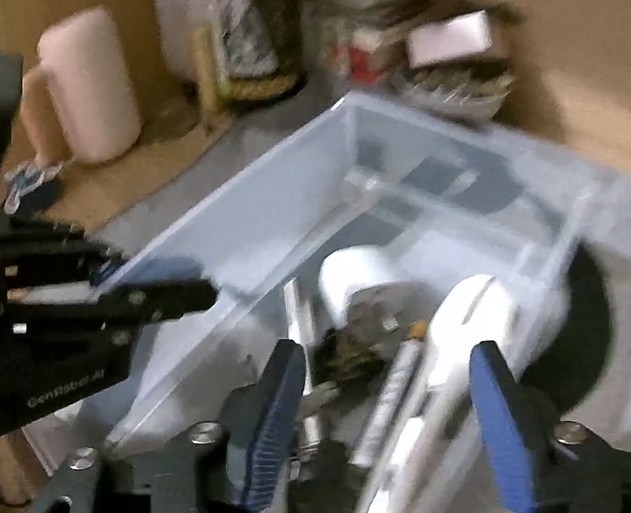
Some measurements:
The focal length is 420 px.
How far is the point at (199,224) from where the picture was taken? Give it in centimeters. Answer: 20.7cm.
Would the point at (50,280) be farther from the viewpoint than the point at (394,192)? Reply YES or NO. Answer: NO.
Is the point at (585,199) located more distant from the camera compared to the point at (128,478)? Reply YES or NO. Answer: YES.
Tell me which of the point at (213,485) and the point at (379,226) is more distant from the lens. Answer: The point at (379,226).
